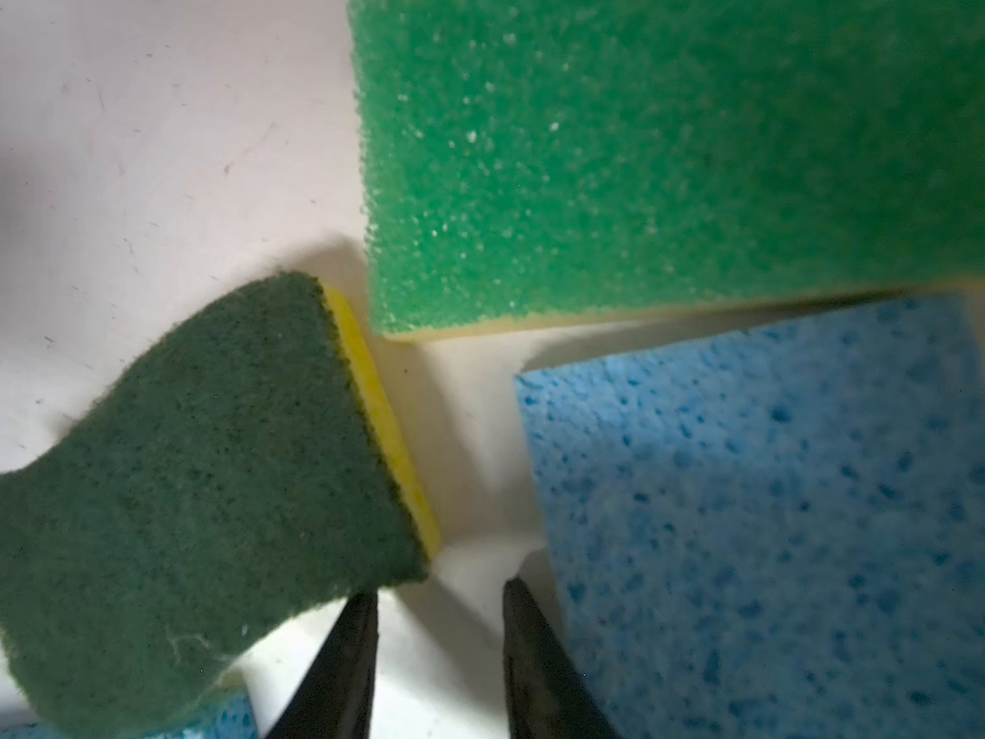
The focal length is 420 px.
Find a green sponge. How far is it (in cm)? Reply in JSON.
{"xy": [214, 509], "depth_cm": 9.0}
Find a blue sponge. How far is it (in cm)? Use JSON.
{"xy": [788, 545], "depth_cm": 7.4}
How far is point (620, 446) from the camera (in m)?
0.081
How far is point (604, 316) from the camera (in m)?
0.082
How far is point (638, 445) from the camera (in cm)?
8.0
